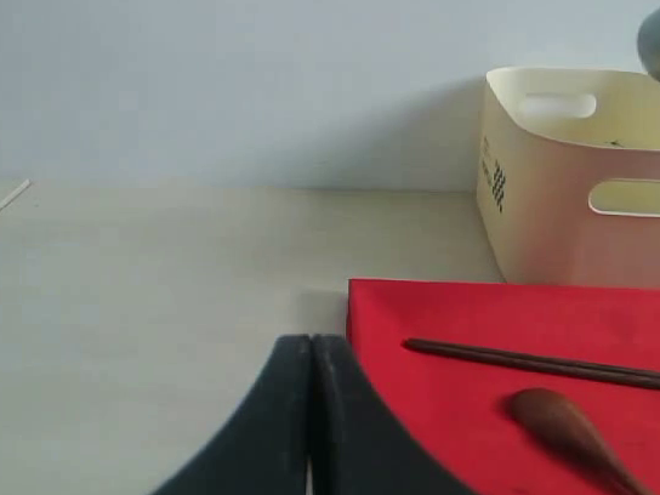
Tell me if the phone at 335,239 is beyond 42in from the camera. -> I don't see the phone anywhere in the frame.
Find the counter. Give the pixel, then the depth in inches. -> 107,308, 19.0in
